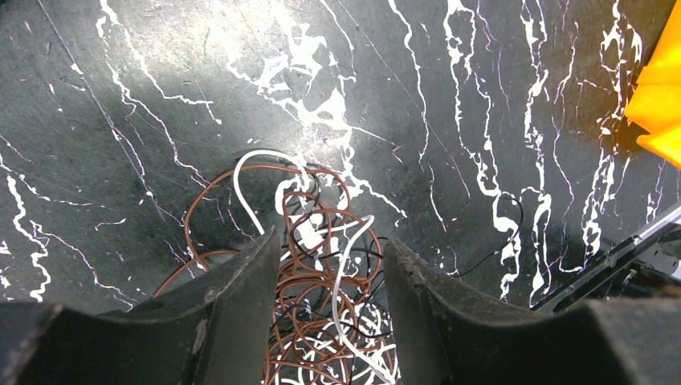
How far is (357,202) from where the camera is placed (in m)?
0.214

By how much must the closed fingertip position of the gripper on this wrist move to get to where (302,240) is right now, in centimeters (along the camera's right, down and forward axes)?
(-1.6, 0.8, 5.5)

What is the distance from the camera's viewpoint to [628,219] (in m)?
0.352

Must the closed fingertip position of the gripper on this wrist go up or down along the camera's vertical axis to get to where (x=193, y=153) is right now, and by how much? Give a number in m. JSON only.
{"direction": "up", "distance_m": 0.038}

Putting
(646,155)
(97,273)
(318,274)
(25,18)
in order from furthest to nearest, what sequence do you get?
1. (646,155)
2. (318,274)
3. (97,273)
4. (25,18)

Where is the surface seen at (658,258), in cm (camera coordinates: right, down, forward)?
(36.2, 7.0, 38.3)

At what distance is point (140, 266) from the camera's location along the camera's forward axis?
0.565 feet

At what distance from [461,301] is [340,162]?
13.6 centimetres

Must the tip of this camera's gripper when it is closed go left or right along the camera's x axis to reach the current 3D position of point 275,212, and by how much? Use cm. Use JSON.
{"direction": "left", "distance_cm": 3.0}

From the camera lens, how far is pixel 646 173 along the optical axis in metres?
0.343

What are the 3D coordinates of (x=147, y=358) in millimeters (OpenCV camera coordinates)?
(-27, 24, 50)

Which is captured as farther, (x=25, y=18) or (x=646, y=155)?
(x=646, y=155)

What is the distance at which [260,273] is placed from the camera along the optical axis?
10.6 centimetres

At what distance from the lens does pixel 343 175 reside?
205 millimetres

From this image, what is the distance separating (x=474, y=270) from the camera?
0.905 ft

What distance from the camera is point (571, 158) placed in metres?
0.287

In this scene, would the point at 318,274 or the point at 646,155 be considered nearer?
the point at 318,274

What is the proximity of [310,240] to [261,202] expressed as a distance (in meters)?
0.039

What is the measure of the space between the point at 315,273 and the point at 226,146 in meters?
0.093

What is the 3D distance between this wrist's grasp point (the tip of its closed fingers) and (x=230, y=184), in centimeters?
6.4

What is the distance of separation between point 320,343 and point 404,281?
15.3 cm

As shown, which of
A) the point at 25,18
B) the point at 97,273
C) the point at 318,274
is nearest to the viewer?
the point at 25,18

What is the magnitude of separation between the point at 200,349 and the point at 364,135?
16.1 centimetres

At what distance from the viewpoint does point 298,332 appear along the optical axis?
0.216m

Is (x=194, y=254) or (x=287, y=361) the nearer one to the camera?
(x=194, y=254)

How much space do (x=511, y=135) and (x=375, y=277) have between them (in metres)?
0.143

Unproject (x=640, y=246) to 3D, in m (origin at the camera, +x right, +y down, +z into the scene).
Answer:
(0.332, 0.055, 0.372)
